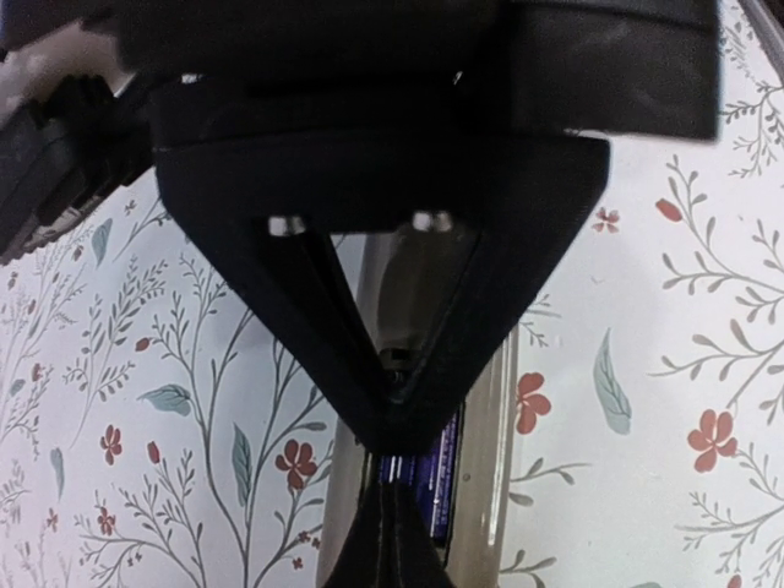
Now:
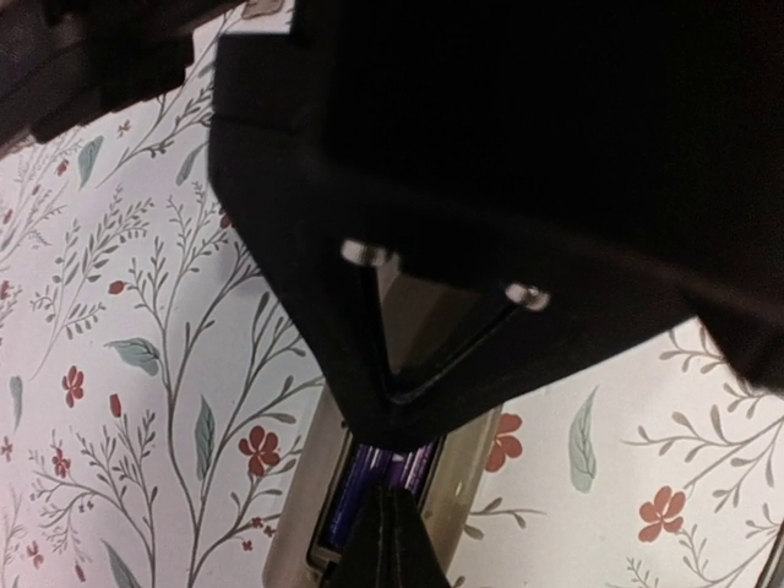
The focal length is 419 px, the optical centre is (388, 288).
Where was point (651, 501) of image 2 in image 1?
[697, 428]
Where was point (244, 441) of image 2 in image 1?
[280, 457]
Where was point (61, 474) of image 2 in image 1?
[108, 532]
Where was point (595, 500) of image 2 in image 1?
[639, 439]
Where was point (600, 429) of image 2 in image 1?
[624, 367]
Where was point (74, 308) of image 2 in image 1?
[104, 372]
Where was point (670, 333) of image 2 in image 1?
[666, 262]
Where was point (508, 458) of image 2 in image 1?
[539, 416]
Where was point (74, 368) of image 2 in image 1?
[110, 427]
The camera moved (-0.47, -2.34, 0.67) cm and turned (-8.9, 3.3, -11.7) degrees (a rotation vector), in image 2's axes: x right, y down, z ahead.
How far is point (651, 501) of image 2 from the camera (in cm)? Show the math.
In image 1: (697, 428)
Lens distortion: too large to triangulate
Estimated depth ≈ 10.1 cm
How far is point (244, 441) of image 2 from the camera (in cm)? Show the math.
In image 1: (280, 457)
Lens distortion: too large to triangulate
Estimated depth ≈ 12.6 cm
